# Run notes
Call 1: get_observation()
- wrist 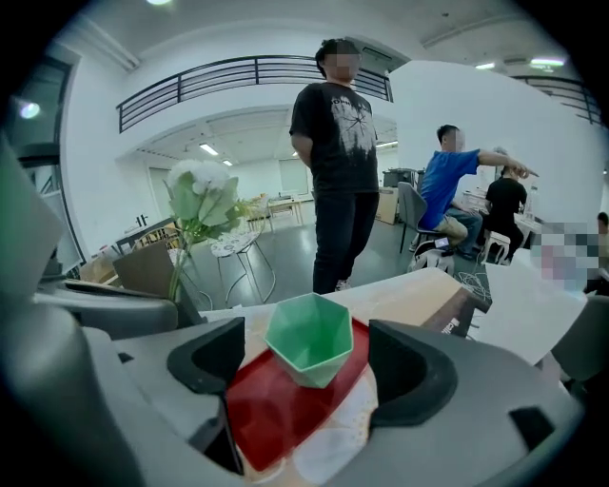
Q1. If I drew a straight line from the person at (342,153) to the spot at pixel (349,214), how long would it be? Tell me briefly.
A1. Close to 0.27 m.

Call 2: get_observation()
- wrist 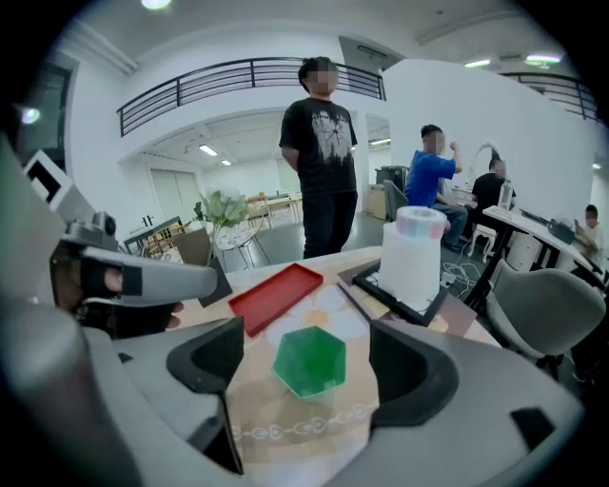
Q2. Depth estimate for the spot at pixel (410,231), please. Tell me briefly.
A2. I'd estimate 0.17 m.

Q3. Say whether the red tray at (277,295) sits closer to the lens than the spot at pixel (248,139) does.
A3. Yep.

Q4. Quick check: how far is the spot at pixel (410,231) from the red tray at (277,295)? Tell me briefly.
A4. 0.27 m

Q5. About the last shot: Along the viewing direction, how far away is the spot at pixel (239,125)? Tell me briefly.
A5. The spot at pixel (239,125) sits about 2.30 m away.

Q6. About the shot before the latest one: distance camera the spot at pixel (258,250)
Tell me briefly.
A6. The camera is 2.07 m from the spot at pixel (258,250).

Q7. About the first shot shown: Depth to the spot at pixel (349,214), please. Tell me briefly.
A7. It's roughly 0.63 m from the lens.

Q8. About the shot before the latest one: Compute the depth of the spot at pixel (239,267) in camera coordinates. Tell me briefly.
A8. Looks like 1.70 m.

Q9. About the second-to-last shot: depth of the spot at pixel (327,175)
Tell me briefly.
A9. Roughly 0.59 m.

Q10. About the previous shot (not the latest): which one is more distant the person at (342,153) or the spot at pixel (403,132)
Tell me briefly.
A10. The spot at pixel (403,132) is further away.

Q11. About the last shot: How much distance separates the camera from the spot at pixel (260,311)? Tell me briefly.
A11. Estimated at 0.26 m.

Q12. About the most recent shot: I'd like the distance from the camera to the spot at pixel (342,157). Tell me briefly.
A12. The depth is 0.71 m.

